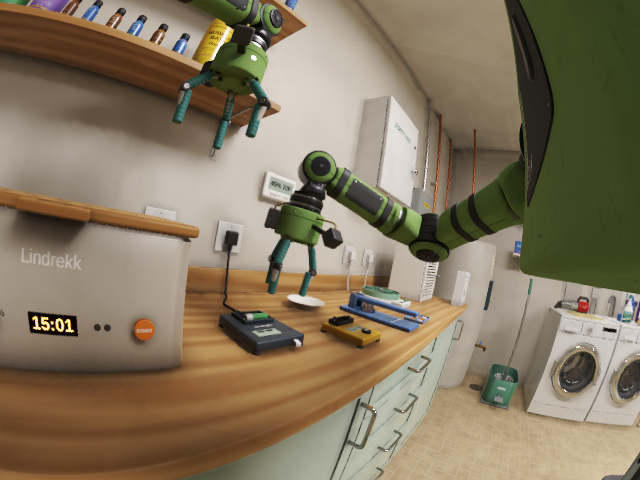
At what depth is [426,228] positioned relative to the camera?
18.81 inches

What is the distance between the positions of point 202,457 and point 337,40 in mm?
1343

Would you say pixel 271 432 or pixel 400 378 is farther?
pixel 400 378

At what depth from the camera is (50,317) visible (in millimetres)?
141

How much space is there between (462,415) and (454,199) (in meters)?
2.115

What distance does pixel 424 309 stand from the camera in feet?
3.172

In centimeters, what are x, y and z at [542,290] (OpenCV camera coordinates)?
(214.6, 48.7, 175.4)

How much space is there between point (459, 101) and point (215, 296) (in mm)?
2177

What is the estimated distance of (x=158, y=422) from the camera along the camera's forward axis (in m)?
0.159

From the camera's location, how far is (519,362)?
176.8 centimetres

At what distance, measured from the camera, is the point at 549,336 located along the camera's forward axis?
139.1 cm

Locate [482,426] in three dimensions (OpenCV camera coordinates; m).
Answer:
(1.128, 1.295, 1.169)

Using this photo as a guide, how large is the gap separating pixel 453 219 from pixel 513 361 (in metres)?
2.533

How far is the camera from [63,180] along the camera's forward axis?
33.8cm

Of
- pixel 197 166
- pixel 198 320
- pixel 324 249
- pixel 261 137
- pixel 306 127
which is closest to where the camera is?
pixel 198 320

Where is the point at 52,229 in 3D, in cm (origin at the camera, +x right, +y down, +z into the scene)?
(-25.1, -1.0, 14.3)

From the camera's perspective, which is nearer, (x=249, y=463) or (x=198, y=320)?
(x=249, y=463)

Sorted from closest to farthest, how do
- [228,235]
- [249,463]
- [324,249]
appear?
[249,463]
[228,235]
[324,249]

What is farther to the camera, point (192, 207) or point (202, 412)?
point (192, 207)

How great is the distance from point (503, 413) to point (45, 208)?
2451 mm

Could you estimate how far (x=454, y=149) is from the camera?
252.0 centimetres

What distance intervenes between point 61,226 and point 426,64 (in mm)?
1970

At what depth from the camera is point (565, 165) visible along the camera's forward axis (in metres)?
0.051
